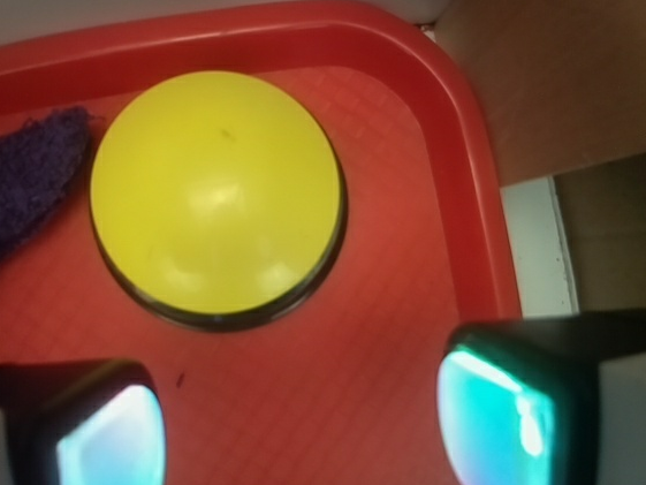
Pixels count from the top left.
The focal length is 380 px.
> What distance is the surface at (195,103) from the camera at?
10cm
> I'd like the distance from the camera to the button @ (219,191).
10cm
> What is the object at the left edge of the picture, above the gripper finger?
It is a dark purple item with a fuzzy, cloth-like texture.
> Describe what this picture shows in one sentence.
A round yellow dome with a black base sits on a red tray next to a fuzzy purple item, with the gripper's two glowing fingertips at the bottom of the view.
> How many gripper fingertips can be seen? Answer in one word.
Two
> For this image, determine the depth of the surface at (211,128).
10cm
